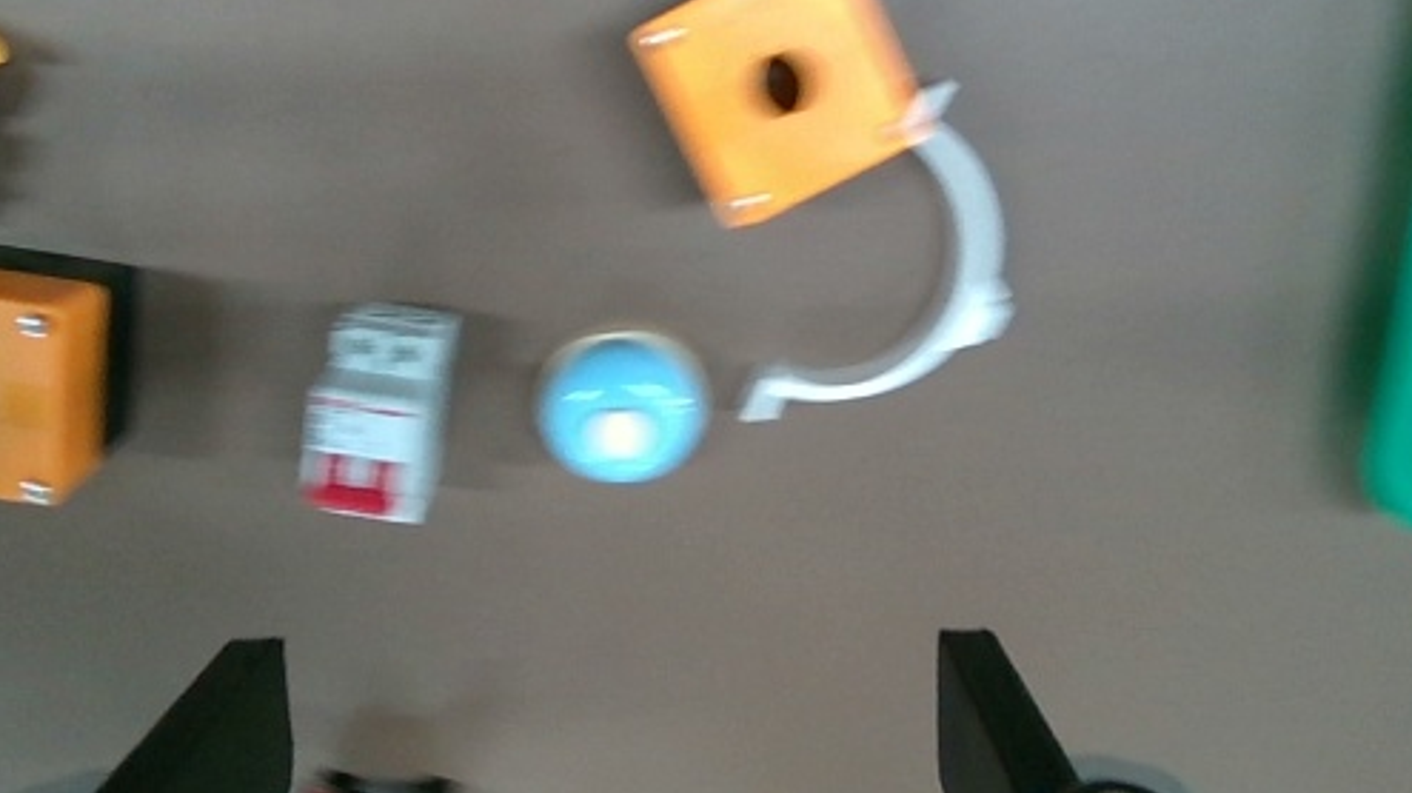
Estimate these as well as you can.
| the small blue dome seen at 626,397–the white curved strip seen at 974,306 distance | 14.5 centimetres |
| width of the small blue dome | 6.8 centimetres |
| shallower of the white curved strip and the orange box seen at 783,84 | the orange box |
